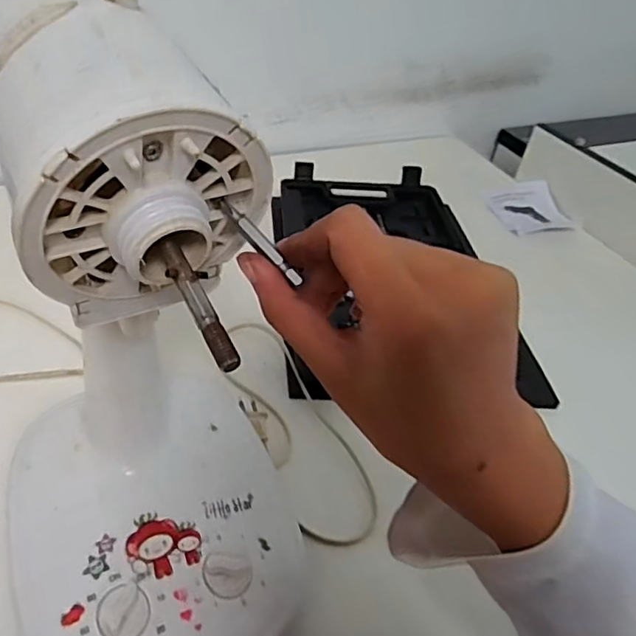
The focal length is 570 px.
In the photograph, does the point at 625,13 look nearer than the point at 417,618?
No

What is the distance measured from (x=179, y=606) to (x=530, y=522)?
0.219 m

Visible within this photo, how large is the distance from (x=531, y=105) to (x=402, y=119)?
683 millimetres

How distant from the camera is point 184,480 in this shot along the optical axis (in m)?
0.415

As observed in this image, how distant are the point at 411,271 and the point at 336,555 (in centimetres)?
31.6

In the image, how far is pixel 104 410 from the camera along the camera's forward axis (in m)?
0.390

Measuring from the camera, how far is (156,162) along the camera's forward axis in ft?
0.644

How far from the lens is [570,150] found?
81.0 cm

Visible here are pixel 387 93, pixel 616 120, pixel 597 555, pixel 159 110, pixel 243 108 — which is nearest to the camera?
pixel 159 110

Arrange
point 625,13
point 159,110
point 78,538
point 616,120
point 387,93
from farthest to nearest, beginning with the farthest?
1. point 616,120
2. point 625,13
3. point 387,93
4. point 78,538
5. point 159,110

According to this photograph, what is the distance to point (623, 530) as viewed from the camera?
28.3 centimetres

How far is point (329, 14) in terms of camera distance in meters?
0.788

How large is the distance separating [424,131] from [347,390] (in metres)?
0.875

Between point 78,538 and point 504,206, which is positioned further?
point 504,206

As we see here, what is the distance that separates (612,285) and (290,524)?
57.4cm

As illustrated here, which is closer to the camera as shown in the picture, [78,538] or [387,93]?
[78,538]

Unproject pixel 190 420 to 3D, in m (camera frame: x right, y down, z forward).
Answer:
(-0.101, 0.079, 0.448)

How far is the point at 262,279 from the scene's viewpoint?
0.220 metres

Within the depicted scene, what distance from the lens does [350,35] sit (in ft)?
2.662

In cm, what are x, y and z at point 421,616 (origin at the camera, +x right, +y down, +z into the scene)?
(6.5, 19.8, 43.8)

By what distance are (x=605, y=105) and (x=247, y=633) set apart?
1.428 metres

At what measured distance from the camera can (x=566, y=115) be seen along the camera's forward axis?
4.765 ft

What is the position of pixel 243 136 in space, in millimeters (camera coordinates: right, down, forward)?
(-28, -69, 205)
